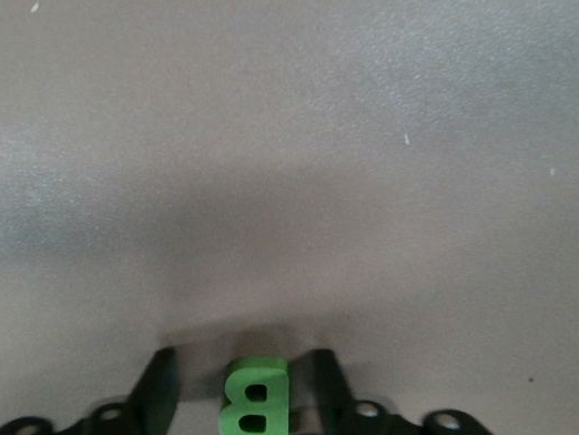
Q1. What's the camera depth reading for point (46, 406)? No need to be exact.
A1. About 0.16 meters.

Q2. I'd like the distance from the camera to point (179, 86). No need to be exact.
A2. Roughly 0.14 meters.

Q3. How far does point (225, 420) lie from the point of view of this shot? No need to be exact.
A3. It's about 0.15 meters away.

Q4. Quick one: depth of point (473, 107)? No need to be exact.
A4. I'd say 0.14 meters.

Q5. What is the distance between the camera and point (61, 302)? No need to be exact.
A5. Around 0.15 meters.

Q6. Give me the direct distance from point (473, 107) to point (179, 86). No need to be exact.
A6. roughly 0.10 meters

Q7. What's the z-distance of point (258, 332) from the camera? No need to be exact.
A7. Somewhere near 0.15 meters.

